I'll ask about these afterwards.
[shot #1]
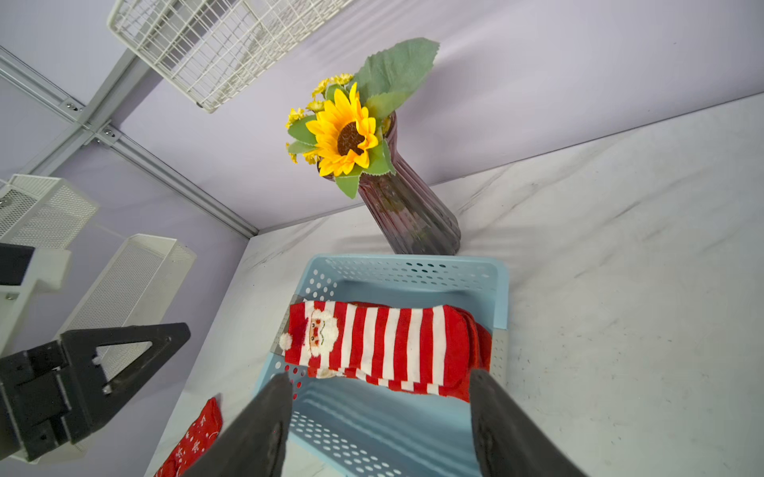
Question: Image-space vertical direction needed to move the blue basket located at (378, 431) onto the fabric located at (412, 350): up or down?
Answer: up

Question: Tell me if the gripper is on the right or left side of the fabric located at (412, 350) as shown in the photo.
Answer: left

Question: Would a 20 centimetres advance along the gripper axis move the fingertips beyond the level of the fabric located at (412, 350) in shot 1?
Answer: yes

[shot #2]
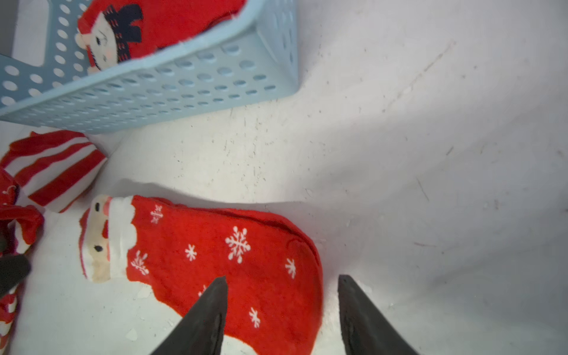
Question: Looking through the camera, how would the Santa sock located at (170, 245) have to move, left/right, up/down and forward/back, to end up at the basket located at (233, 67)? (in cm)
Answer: 6.9 right, then 11.5 up, then 6.0 back

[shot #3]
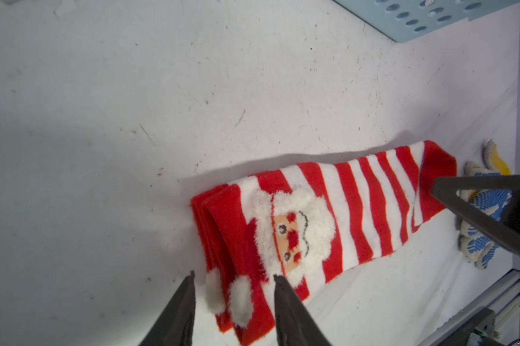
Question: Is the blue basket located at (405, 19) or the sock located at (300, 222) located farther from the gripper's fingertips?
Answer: blue basket

